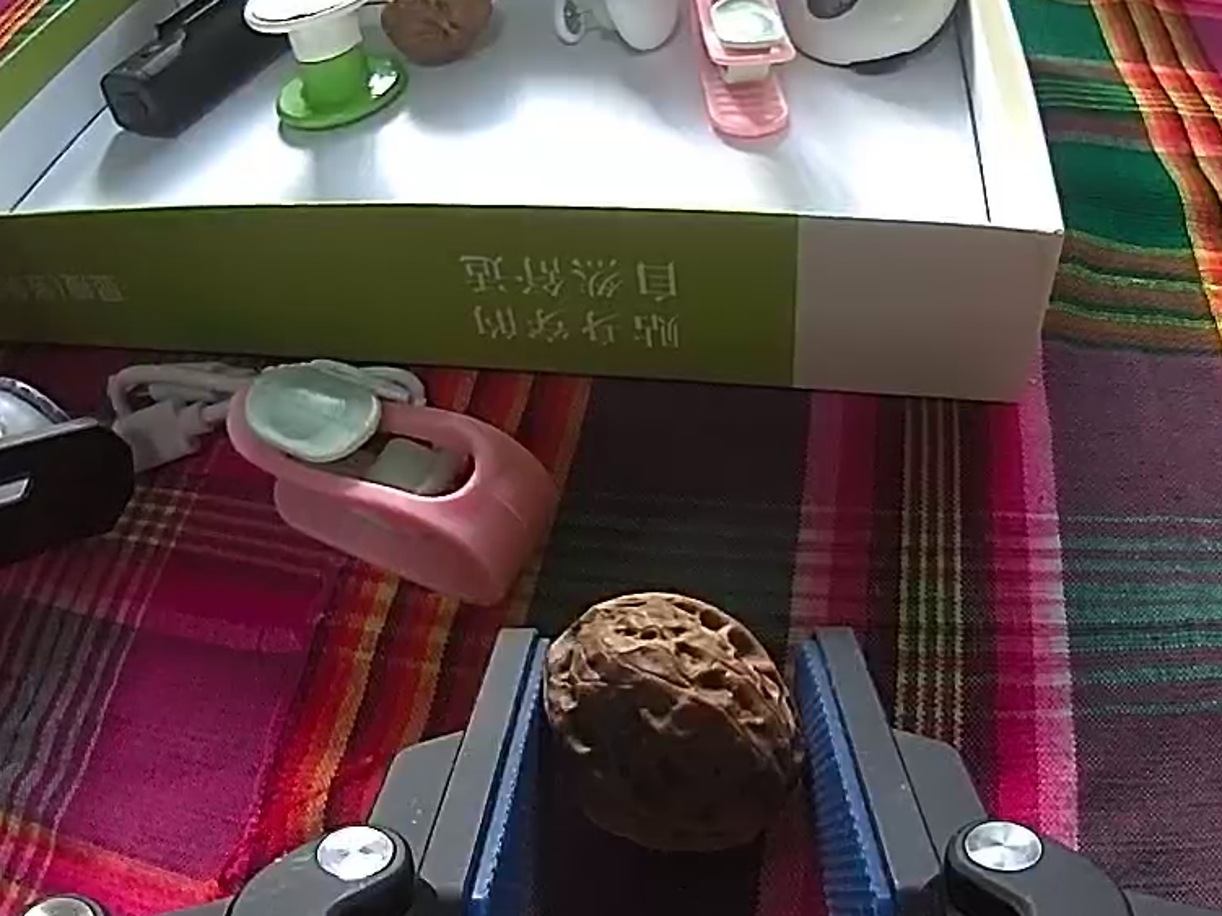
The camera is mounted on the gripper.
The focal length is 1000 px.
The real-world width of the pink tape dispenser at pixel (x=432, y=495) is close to 2.6 centimeters.
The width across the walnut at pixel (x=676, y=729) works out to 2.6 centimeters.
